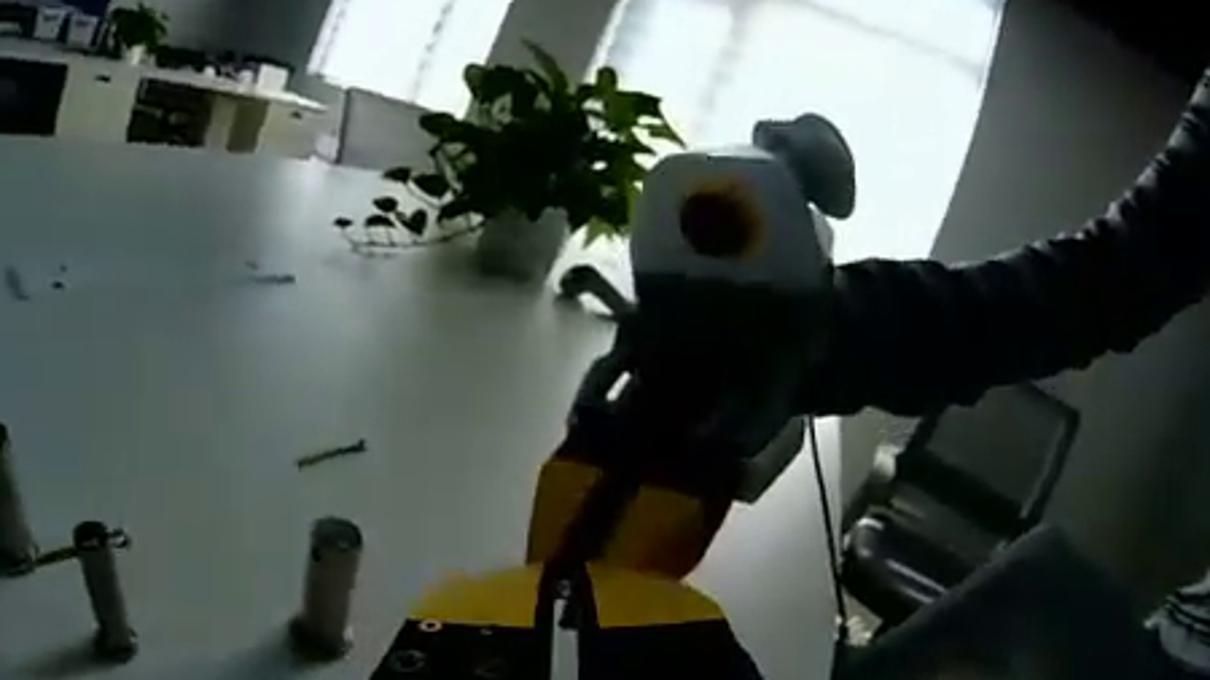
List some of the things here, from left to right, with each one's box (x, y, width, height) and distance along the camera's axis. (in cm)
white cabinet: [54, 59, 86, 83], 188.7 cm
metal cylinder: [73, 521, 64, 140], 12.3 cm
green potted plant: [108, 3, 61, 62], 216.1 cm
white cabinet: [255, 105, 70, 54], 299.9 cm
metal cylinder: [290, 516, 73, 142], 18.7 cm
green potted plant: [336, 43, 344, 237], 80.3 cm
black office chair: [842, 384, 236, 248], 126.0 cm

